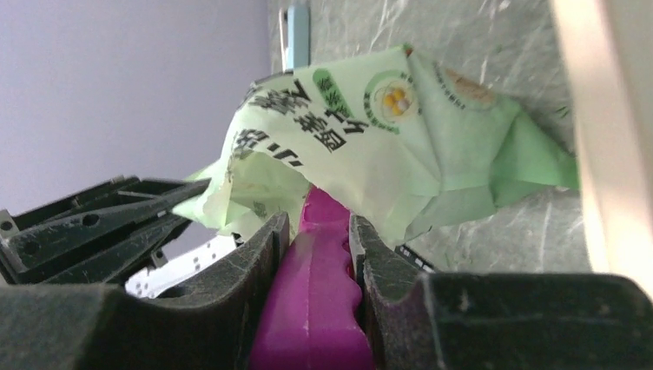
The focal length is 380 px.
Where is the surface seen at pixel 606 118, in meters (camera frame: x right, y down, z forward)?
(0.097, -0.023, 0.126)

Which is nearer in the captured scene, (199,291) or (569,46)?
(199,291)

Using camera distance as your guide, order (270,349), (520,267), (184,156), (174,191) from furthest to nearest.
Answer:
(184,156) > (520,267) > (174,191) > (270,349)

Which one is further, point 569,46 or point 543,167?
point 543,167

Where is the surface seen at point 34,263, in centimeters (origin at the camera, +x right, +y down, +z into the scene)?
(-17.3, 4.7, 22.7)

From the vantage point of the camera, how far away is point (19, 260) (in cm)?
22.3

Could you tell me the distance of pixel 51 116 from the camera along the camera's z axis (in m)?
0.61

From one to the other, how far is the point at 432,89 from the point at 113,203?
237mm

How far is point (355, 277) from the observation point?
3.96 inches

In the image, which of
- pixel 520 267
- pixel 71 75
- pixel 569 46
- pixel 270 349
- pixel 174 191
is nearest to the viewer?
pixel 270 349

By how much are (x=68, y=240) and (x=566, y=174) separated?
324mm

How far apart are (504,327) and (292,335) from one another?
0.05 metres

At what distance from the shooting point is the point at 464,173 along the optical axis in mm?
237

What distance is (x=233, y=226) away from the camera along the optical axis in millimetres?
192

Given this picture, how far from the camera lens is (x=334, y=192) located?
0.555 ft

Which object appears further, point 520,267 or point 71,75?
point 71,75

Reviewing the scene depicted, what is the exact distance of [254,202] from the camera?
191mm

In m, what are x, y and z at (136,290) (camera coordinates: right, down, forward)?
(-0.270, 0.150, 0.543)

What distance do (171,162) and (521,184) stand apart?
0.63m

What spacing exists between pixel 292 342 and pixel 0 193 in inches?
29.42

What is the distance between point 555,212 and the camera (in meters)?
0.27

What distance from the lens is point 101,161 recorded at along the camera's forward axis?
66.1cm

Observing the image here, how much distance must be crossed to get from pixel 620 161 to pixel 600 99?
0.02m
